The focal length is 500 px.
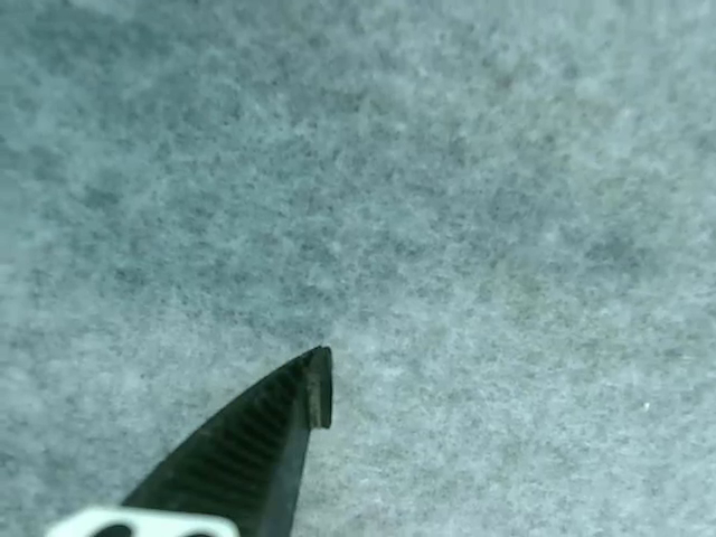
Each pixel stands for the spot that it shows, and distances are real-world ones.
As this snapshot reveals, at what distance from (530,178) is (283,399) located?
2.94 inches

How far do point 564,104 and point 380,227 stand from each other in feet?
0.162

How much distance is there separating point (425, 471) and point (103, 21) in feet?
0.441

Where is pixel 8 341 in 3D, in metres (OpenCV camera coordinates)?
(-0.091, 0.018, 0.127)

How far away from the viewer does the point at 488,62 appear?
0.361 ft

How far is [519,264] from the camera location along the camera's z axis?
4.93 inches

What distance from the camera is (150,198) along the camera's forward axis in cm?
11.8

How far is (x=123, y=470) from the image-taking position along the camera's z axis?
138mm

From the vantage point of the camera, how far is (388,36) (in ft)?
0.356

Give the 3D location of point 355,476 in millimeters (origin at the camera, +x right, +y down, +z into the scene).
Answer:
(-4, 57, 138)

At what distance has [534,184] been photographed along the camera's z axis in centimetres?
11.9

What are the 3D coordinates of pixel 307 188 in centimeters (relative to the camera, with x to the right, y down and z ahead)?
(-1.5, -1.9, 11.9)

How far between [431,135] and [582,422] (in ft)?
0.290

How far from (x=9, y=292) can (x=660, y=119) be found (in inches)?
6.26

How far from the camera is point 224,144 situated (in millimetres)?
116

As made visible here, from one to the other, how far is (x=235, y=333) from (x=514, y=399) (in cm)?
7.6

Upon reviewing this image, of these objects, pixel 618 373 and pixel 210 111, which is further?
pixel 618 373

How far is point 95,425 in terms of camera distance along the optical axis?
134 mm

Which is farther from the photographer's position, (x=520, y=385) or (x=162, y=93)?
(x=520, y=385)

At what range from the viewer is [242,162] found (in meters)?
0.117
